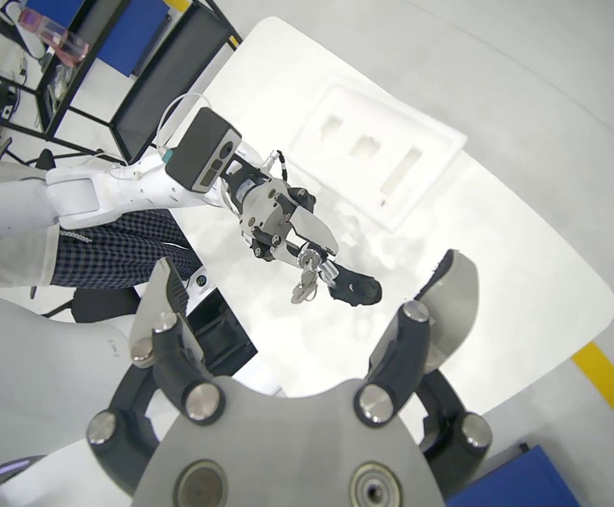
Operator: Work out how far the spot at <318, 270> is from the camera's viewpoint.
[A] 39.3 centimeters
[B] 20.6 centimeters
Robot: [B]
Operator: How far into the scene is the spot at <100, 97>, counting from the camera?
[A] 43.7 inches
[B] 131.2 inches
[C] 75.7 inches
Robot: [C]
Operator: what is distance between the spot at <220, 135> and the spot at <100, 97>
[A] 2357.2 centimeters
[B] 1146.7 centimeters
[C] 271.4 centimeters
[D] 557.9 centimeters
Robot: [C]
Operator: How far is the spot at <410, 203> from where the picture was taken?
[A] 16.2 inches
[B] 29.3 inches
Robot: [A]
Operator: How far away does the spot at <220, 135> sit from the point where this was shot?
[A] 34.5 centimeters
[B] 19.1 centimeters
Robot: [B]
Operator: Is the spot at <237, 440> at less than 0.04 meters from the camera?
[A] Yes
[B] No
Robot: [B]
